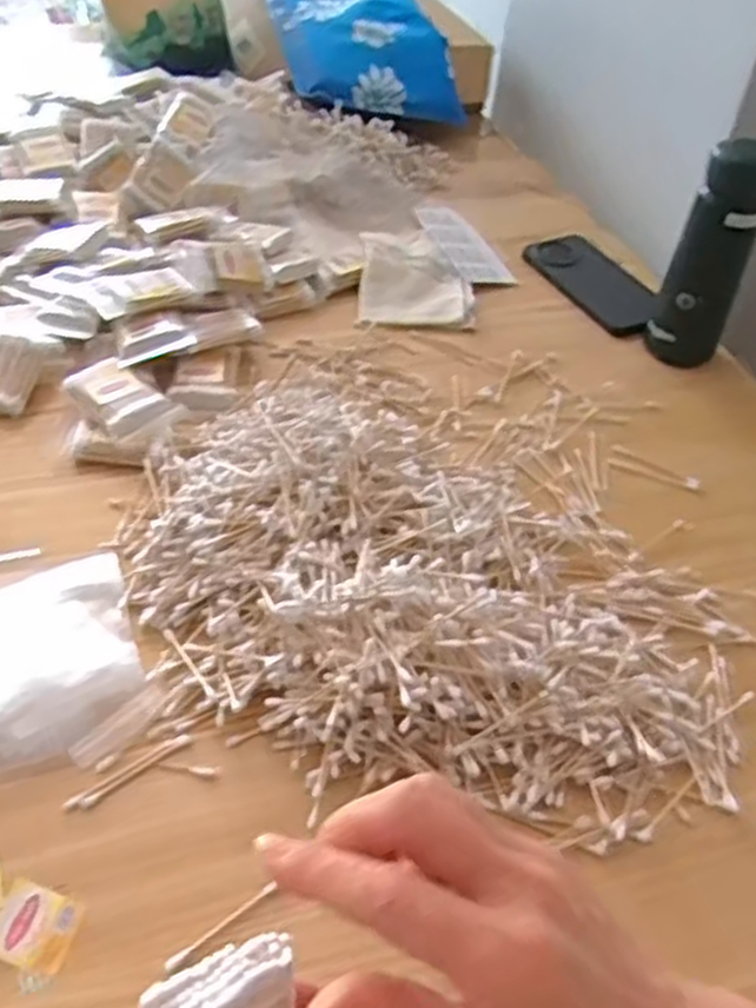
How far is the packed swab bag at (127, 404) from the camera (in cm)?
77.2
